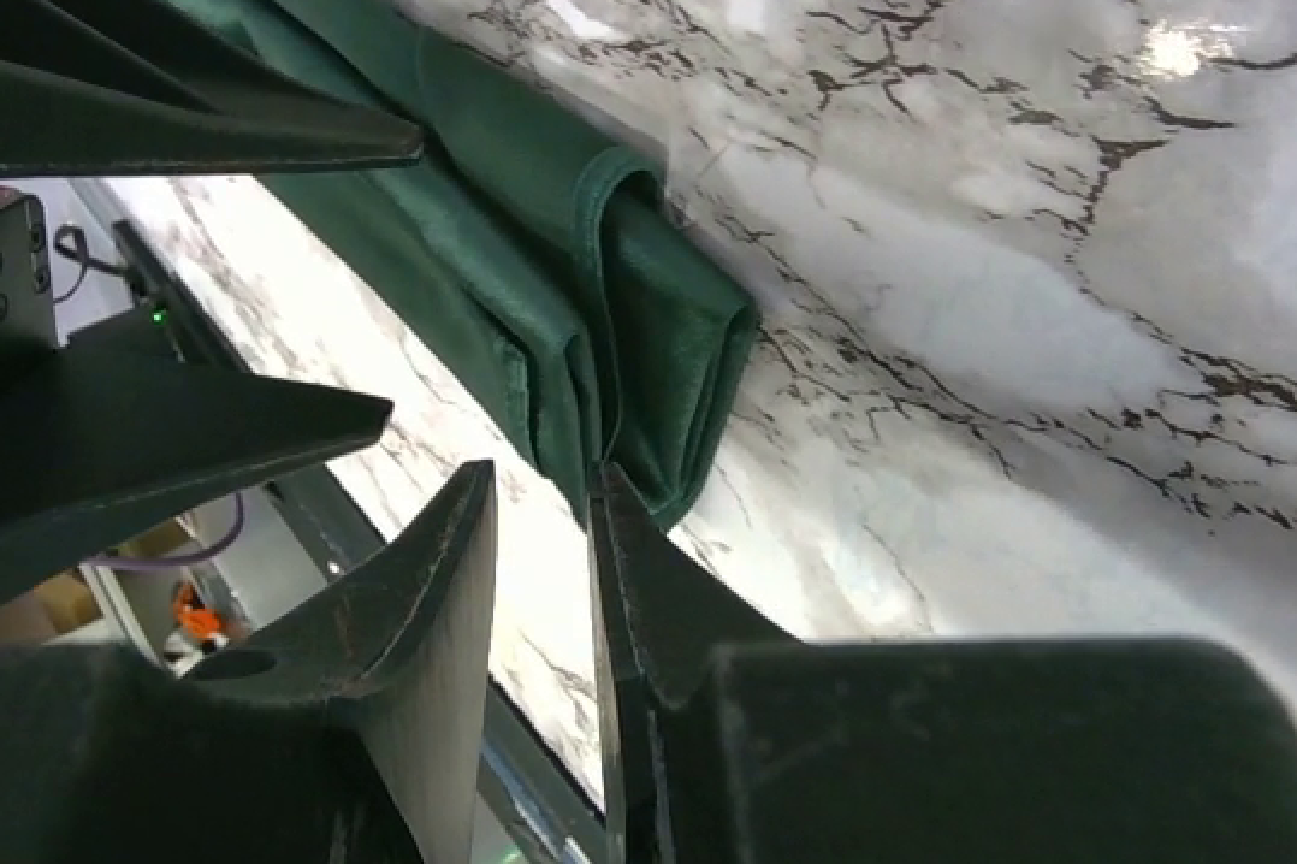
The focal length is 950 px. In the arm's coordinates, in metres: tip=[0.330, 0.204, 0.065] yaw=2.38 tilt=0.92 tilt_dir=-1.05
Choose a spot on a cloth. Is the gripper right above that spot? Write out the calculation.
Cloth: pixel (520, 246)
Where the gripper would land: (729, 376)
Gap right in the picture ~ -0.044 m
Gap up in the picture ~ 0.012 m
Picture right, in the arm's axes = (cos(yaw), sin(yaw)) = (cos(2.38), sin(2.38)) = (-0.724, 0.690)
Picture up, in the arm's axes = (-sin(yaw), cos(yaw)) = (-0.690, -0.724)
Move = gap right * picture right + gap up * picture up = -0.044 * (-0.724, 0.690) + 0.012 * (-0.690, -0.724) = (0.024, -0.039) m
Target = tip + move = (0.330, 0.204) + (0.024, -0.039) = (0.354, 0.165) m
Distance to move = sqrt(0.024**2 + (-0.039)**2) = 0.046 m
Lined up (within 0.02 m)? 0.046 >= 0.02, so no
